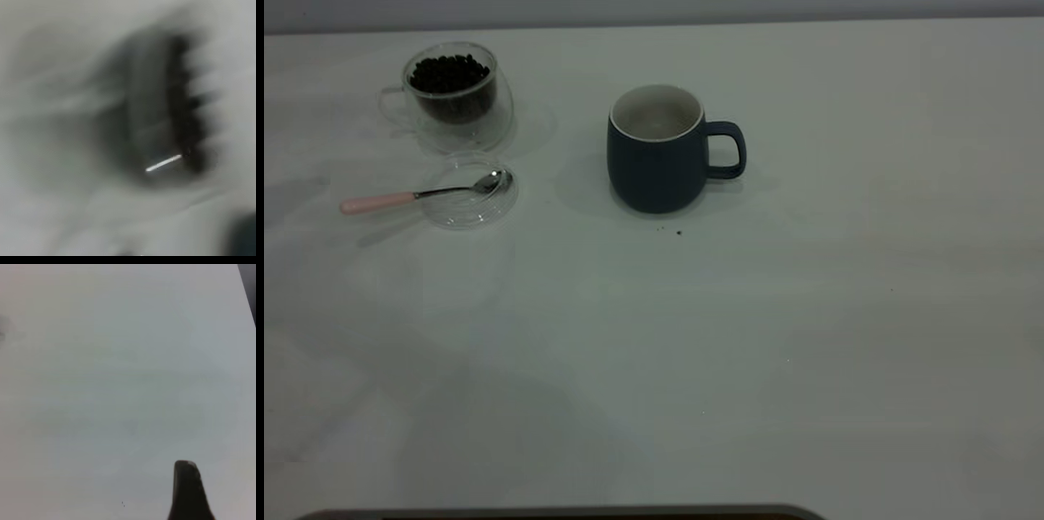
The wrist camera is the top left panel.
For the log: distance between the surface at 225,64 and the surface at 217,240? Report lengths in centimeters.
about 14.4 cm
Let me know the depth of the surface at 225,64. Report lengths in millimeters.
about 500 mm
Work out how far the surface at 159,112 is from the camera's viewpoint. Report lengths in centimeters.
about 28.6 cm
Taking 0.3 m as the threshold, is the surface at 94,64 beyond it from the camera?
yes
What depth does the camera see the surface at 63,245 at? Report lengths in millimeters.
about 322 mm
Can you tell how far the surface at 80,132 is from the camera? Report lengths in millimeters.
about 346 mm
